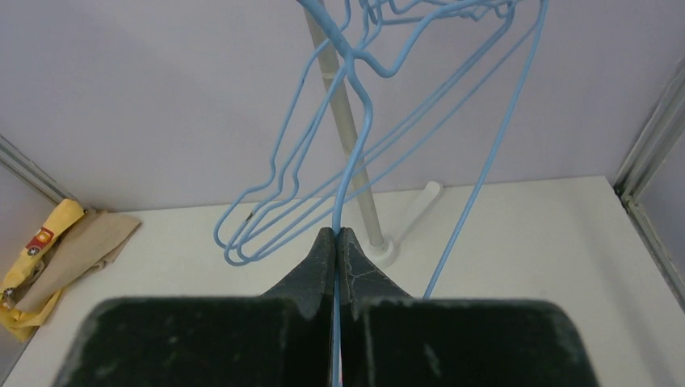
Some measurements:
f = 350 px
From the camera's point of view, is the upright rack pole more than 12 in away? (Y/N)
Y
